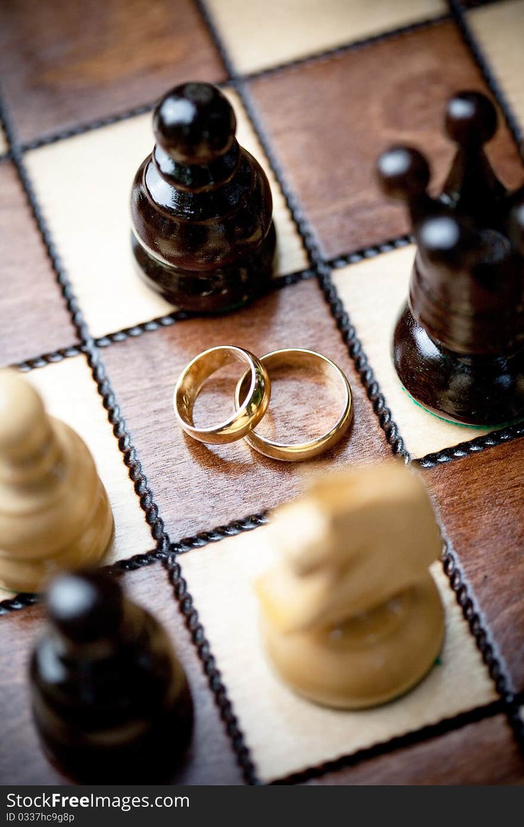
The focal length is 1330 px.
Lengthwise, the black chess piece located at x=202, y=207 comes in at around 0.041 m.
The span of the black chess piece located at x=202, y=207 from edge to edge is 0.025 m.
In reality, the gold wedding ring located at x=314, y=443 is 0.021 m wide.
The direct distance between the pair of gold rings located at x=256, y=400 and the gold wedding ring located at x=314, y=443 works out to 0.013 m.
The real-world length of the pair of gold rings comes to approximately 0.033 m.
